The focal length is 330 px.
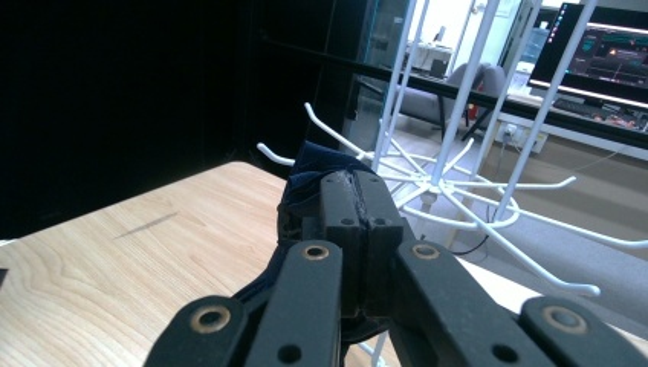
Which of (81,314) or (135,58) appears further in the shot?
(135,58)

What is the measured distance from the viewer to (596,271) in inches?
67.20

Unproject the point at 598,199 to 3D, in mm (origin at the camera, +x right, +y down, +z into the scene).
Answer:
(1050, 63, 1258)

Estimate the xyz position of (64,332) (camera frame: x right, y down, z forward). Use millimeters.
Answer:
(-229, 132, 292)

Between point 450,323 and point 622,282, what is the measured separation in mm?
2236

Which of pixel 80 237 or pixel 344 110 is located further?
pixel 344 110

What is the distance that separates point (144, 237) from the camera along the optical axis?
0.416 meters

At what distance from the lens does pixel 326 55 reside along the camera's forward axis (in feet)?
4.026

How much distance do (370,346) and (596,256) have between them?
2.123m

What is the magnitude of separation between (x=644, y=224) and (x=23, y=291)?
172.6 centimetres

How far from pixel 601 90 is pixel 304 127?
4.442 ft

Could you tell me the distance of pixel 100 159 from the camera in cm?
105.8

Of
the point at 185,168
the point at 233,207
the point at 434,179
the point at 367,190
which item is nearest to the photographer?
the point at 367,190

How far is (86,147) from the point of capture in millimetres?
1009

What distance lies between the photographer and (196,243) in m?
0.421

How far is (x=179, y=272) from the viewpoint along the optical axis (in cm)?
37.4

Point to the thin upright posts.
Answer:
[469,84]

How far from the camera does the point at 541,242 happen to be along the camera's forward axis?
1880 millimetres
